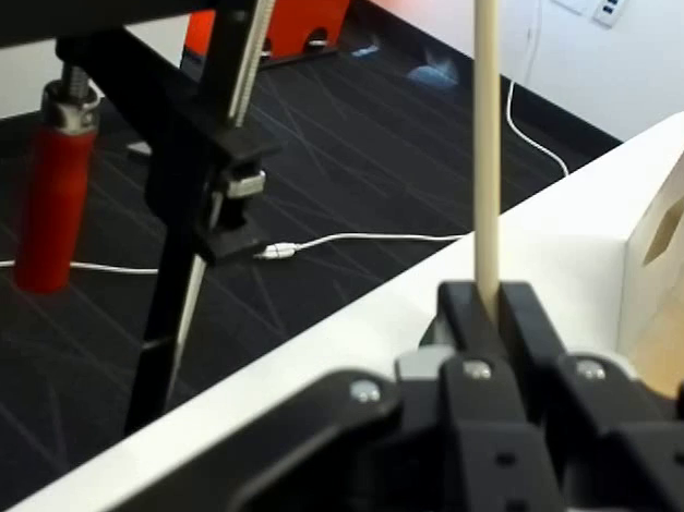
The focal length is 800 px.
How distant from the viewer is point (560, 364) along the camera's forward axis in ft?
0.429

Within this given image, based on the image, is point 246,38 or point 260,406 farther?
point 260,406

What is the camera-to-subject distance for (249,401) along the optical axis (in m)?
0.295

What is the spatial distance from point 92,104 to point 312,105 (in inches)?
92.28

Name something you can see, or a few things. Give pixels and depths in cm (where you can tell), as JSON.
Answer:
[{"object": "clamp", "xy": [190, 168], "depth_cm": 24.6}, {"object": "chopstick", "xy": [488, 124]}]

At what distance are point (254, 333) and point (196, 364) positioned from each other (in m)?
0.153

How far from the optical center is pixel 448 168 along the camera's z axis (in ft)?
8.255

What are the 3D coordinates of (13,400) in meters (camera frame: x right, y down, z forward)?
(-0.512, 0.225, 1.247)

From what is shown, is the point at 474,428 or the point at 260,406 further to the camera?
the point at 260,406

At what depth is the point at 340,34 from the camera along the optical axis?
3286 millimetres

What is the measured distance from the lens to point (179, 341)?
0.957 ft

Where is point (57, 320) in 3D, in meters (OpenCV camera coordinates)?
(-0.501, 0.114, 1.405)

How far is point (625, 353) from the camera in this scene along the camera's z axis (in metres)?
0.388

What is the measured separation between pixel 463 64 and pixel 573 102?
1.637ft

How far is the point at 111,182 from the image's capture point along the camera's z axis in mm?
1771

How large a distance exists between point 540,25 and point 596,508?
312.0 centimetres

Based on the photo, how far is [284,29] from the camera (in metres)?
2.892

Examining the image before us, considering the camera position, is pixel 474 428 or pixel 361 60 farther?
pixel 361 60
